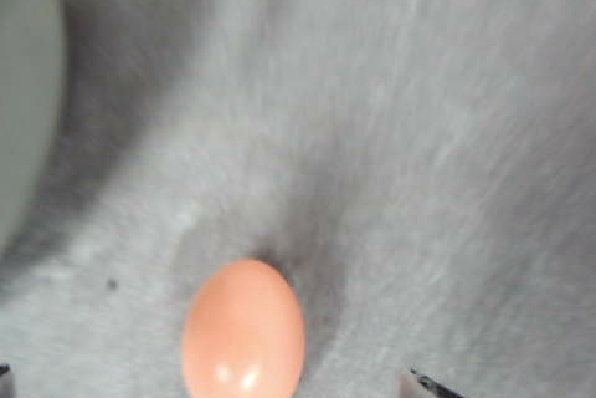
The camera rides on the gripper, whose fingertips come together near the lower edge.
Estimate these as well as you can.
- From where this photo was taken, how far away is the egg? (in inches)
= 7.2
- My fingers vs the egg: how far apart, left to right? (in inches)
= 0.3 to the right
